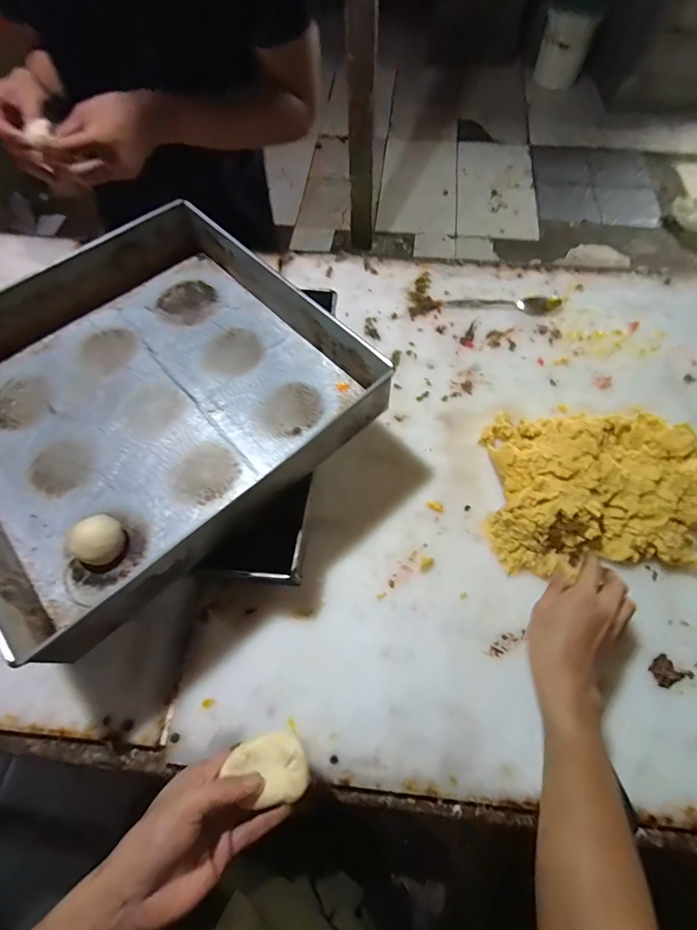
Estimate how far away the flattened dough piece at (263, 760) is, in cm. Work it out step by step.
Edges: (218, 775), (310, 775)
True span across the line of sight ≈ 7.4 cm
Span in the image = 310 - 218 = 92 px
Focal length ≈ 430 px
Depth = focal length * true span / span in the image = 430 * 7.4 / 92 = 34.6 cm
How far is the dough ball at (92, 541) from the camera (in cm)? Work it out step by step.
Edges: (65, 541), (127, 541)
True span across the line of sight ≈ 6.0 cm
Span in the image = 127 - 65 = 62 px
Depth = focal length * true span / span in the image = 430 * 6.0 / 62 = 41.6 cm
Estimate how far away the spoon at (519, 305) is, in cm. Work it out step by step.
Edges: (442, 305), (561, 305)
True span across the line of sight ≈ 18.2 cm
Span in the image = 561 - 442 = 119 px
Depth = focal length * true span / span in the image = 430 * 18.2 / 119 = 65.8 cm
